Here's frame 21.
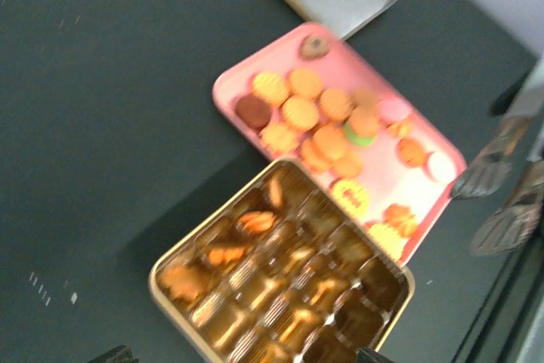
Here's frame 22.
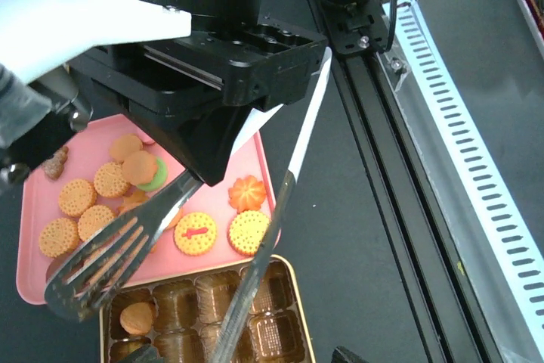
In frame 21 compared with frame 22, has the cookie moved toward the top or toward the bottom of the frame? Toward the top
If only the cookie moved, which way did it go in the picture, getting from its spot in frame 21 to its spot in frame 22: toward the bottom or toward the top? Toward the bottom
